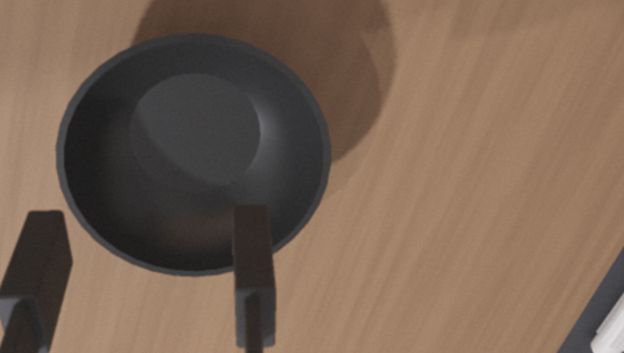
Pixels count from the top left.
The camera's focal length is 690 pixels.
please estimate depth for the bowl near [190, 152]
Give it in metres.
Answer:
The depth is 0.286 m.
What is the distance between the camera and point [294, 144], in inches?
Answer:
Somewhere near 11.0 in.
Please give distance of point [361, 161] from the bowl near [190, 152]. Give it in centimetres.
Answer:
Estimated: 7.5 cm.
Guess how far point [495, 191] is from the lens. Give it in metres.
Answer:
Depth: 0.324 m.
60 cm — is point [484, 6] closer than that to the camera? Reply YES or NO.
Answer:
YES
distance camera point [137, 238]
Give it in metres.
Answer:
I'd say 0.280 m.
